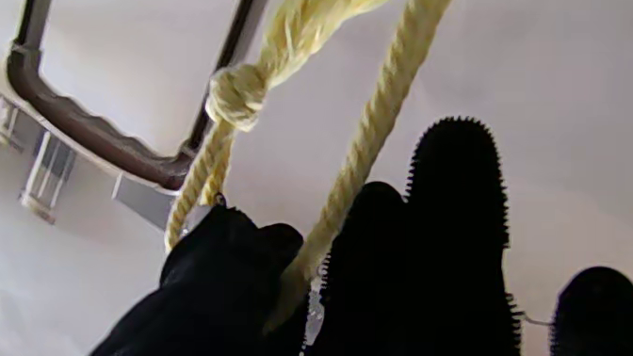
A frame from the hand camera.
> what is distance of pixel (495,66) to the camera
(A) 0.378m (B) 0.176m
A
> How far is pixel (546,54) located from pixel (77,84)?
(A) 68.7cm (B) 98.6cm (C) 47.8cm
C
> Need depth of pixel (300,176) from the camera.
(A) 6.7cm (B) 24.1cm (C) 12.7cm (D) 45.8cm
D
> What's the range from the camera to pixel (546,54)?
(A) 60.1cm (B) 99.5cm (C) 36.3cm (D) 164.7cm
C
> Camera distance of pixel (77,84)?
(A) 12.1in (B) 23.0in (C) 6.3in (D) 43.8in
B
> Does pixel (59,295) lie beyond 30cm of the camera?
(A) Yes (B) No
A
